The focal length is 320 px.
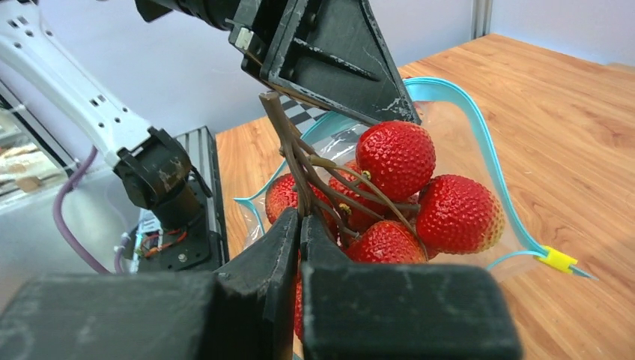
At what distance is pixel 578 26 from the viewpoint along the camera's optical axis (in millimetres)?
596

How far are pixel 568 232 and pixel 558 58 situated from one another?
44.2 cm

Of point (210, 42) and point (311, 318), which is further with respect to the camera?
point (210, 42)

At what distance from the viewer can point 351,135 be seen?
18.0 cm

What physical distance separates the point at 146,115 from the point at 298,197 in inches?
26.90

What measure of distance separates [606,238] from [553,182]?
0.091 metres

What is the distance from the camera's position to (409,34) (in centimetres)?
77.0

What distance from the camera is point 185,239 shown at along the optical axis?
46.4cm

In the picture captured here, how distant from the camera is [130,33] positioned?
59.9 cm

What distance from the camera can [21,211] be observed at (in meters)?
0.665

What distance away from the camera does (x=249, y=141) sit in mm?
653

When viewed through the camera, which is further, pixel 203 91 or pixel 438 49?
pixel 438 49

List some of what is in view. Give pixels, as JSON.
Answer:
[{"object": "zipper", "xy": [431, 81]}]

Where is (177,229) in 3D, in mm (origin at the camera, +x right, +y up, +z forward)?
(-203, -76, 477)

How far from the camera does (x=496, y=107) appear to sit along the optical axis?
1.783ft

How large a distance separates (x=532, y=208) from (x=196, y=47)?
639 millimetres

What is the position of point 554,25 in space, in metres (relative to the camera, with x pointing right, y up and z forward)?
(0.482, 0.305, 0.637)

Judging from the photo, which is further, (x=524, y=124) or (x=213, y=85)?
(x=213, y=85)
